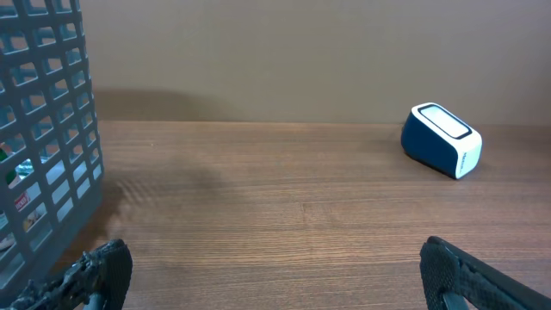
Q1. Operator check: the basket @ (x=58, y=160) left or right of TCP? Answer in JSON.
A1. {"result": "left"}

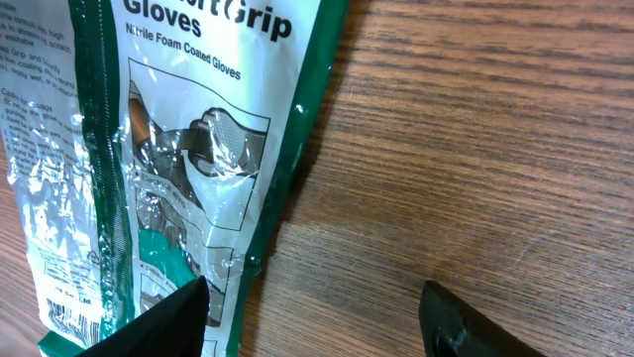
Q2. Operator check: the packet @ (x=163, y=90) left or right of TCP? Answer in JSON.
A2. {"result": "left"}

